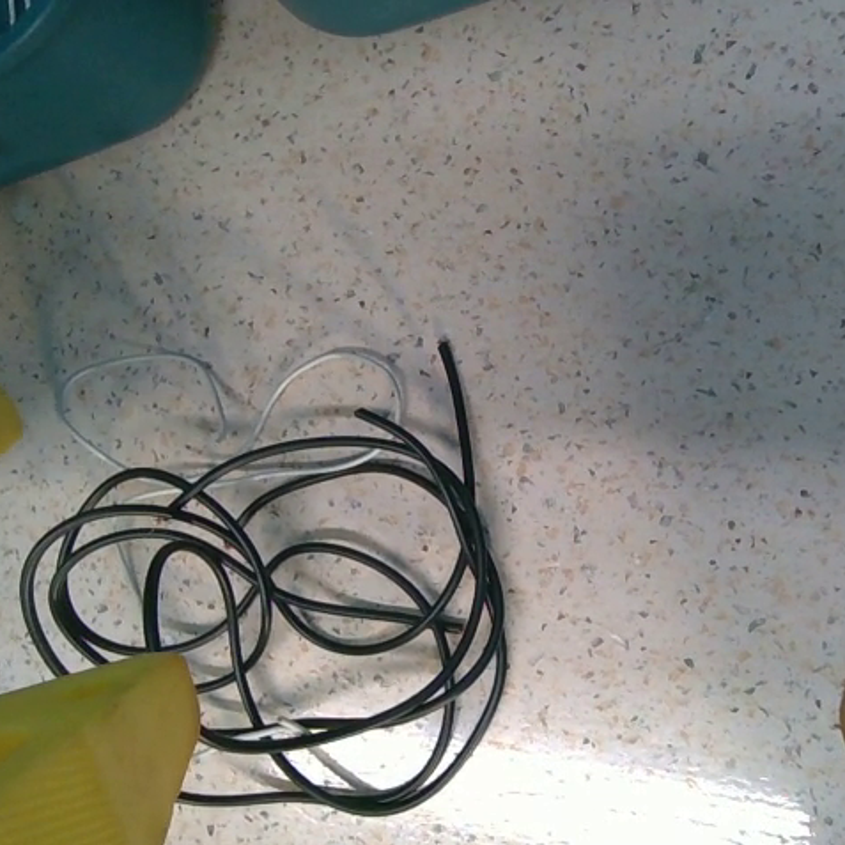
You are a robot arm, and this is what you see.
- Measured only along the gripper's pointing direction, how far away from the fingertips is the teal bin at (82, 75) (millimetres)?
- Around 164 millimetres.
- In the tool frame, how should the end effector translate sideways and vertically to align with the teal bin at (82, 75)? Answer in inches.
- Left by 5.1 inches / up by 3.0 inches.
